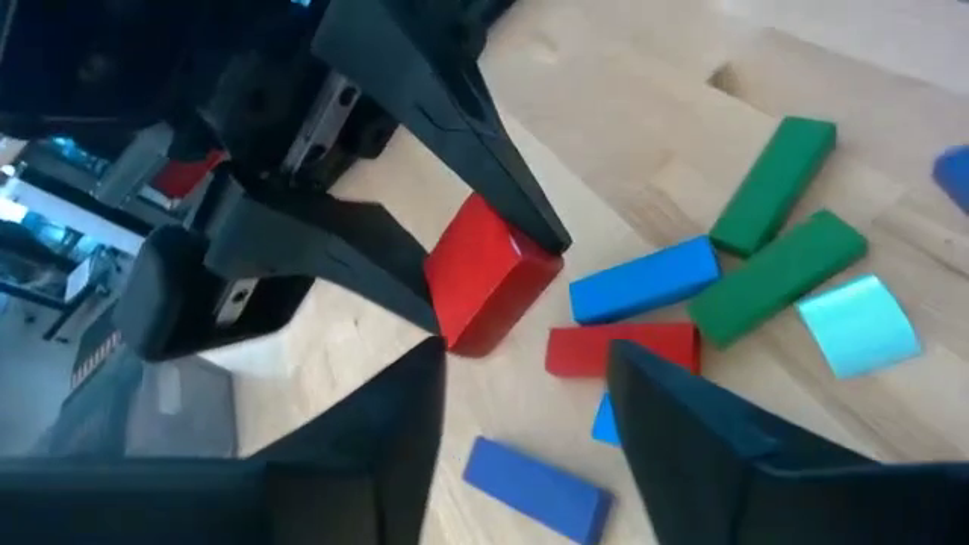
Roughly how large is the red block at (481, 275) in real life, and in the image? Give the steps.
Physical span ≈ 3.1 cm
Endpoints: (441, 329), (517, 229)
Apparent span = √((517 - 441)² + (329 - 229)²) = 126 px
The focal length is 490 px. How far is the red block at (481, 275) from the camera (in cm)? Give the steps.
Depth = focal length × physical span / apparent span = 490 × 3.1 / 126 = 12.1 cm
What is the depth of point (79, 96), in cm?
11.0
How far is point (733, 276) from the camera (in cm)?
22.6
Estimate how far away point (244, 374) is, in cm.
45.7
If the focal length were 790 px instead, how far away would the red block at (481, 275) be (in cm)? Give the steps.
Depth = focal length × physical span / apparent span = 790 × 3.1 / 126 = 19.4 cm
